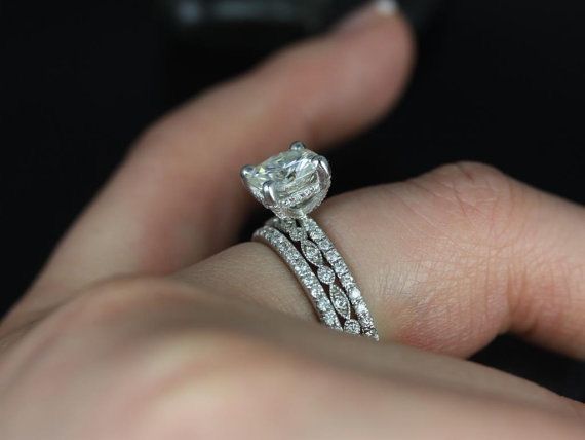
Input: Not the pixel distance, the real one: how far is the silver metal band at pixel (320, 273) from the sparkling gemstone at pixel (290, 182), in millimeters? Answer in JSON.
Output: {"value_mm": 9}
